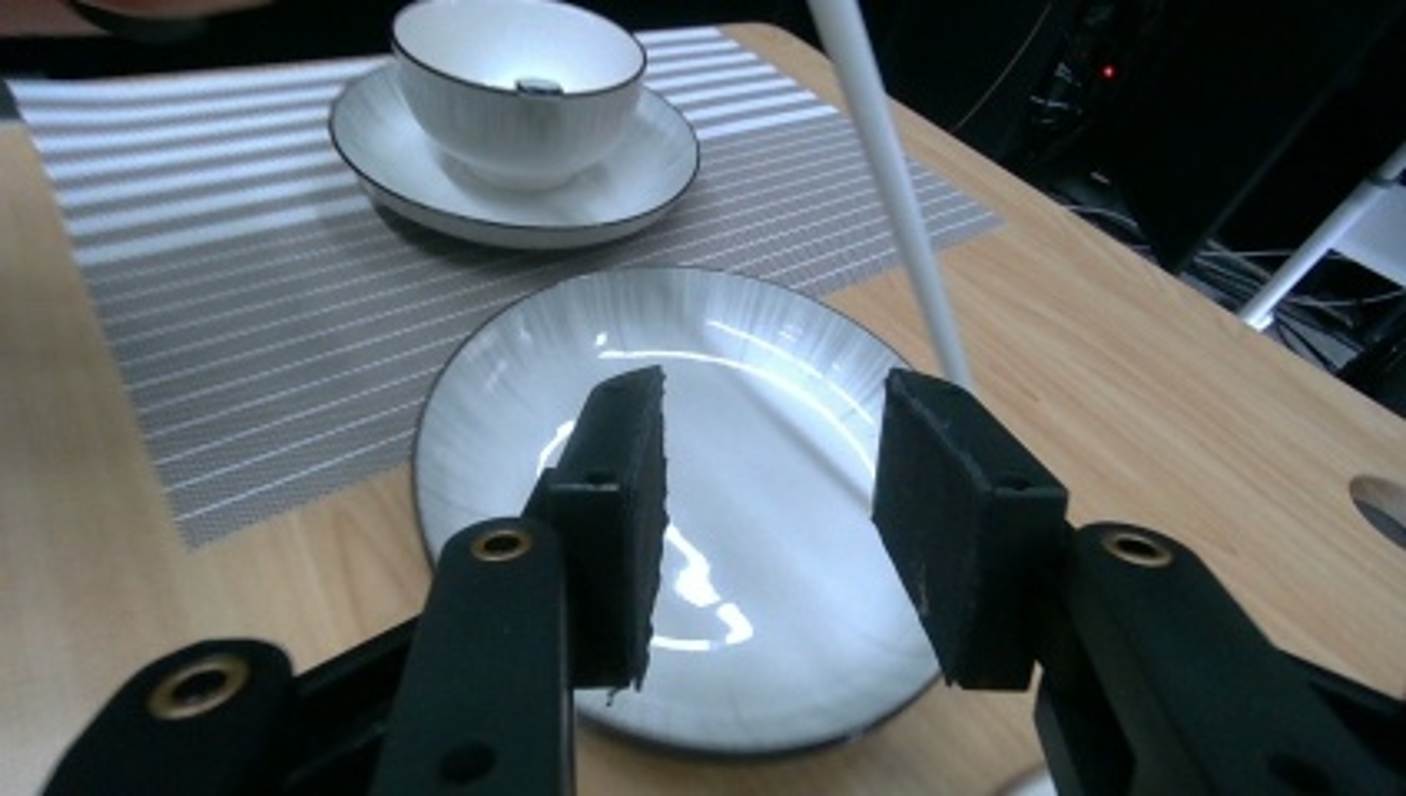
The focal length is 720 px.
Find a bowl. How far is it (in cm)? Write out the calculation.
Position in the image: (538, 127)
Opposite edges: (402, 94), (638, 94)
Span in the image = 638 - 402 = 236 px
Real span ≈ 10.2 cm
Distance = focal length · real span / span in the image = 720 · 10.2 / 236 = 31.1 cm
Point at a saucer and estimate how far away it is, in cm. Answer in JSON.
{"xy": [618, 197], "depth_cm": 37.4}
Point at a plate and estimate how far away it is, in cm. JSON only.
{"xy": [794, 658], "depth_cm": 21.4}
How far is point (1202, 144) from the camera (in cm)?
149.1
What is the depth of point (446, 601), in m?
0.061
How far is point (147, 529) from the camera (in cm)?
21.7
